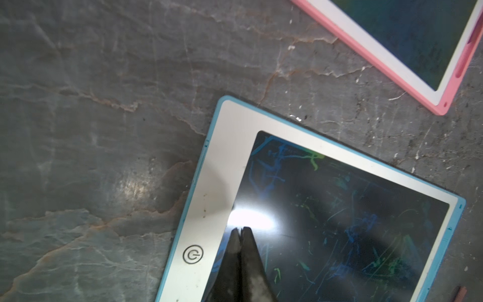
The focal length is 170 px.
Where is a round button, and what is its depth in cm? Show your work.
Pixel: (193, 252)
Edges: (183, 259), (202, 249)
Size in the image = sqrt((202 - 183)^2 + (259 - 249)^2) = 21 px
Actual size ≈ 1.3 cm
Depth = focal length * actual size / size in the image = 170 * 1.3 / 21 = 10.5 cm
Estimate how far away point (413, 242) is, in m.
0.170
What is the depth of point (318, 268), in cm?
14.2
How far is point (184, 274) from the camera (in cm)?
11.1
